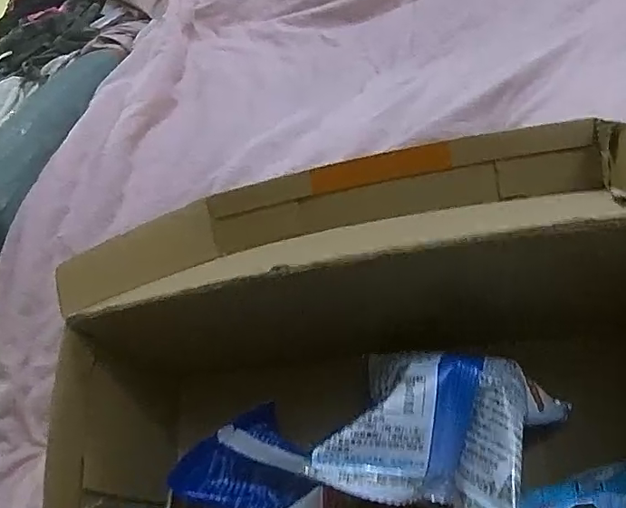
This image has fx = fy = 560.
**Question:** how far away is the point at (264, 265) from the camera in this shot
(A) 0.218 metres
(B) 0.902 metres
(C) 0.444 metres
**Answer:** A

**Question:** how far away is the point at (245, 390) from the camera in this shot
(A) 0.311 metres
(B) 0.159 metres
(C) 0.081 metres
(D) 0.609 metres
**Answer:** A

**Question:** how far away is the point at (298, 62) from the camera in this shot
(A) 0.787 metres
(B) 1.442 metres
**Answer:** A

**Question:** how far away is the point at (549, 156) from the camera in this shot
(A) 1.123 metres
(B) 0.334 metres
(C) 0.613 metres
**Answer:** B

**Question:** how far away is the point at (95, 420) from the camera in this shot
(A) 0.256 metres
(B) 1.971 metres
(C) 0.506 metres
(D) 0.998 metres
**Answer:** A

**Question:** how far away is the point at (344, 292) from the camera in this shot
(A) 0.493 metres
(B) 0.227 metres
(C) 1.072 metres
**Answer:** B

